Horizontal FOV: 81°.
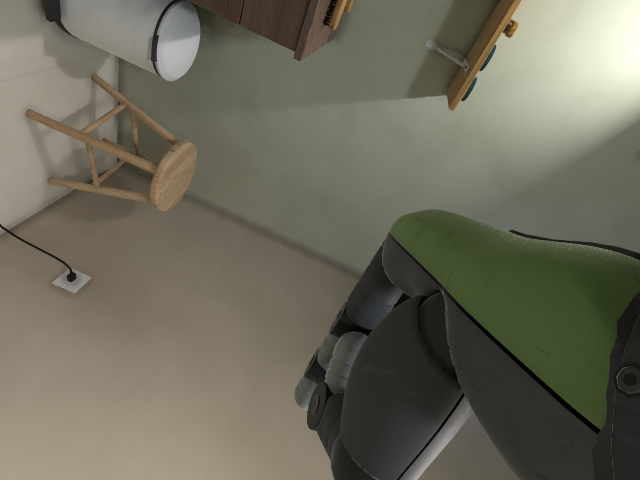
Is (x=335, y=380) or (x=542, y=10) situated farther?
(x=542, y=10)

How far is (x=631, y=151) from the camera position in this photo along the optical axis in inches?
50.19

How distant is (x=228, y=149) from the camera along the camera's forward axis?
1643 mm

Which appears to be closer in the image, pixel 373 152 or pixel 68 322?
pixel 68 322

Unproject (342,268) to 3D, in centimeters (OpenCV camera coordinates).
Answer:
(11.2, 14.2, 186.6)

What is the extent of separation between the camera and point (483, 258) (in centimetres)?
8.0

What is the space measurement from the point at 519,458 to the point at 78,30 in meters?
1.526

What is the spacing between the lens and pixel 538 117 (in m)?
1.283

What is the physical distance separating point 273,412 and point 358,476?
1.248 metres

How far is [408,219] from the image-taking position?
127mm

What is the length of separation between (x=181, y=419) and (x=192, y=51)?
117.9 centimetres

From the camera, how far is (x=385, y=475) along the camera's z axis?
0.301 ft

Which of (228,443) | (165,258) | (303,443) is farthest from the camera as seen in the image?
(165,258)

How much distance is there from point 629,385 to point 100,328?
142.7 centimetres

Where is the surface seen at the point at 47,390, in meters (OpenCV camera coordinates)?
(-0.762, 0.421, 1.047)

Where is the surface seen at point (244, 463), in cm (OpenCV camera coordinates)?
(-21.9, 65.0, 108.8)

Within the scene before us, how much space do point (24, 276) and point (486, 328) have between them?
1.578m

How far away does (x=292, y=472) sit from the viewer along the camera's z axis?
1116mm

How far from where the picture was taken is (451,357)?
0.079m

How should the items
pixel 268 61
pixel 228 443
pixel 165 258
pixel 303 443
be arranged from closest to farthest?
pixel 228 443 → pixel 303 443 → pixel 268 61 → pixel 165 258

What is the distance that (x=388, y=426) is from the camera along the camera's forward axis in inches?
3.45

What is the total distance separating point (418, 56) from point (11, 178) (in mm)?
1446
